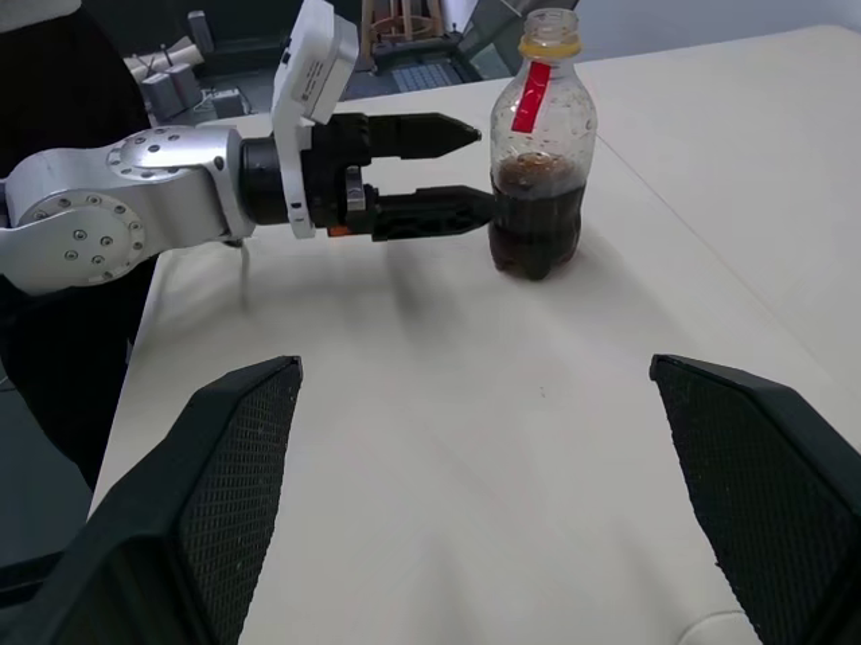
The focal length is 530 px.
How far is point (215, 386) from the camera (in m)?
0.080
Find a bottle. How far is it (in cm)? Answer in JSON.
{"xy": [542, 120], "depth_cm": 29.6}
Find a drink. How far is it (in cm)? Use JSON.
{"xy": [533, 229], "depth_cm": 32.8}
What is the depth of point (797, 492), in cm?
6.5
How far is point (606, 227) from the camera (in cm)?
38.7
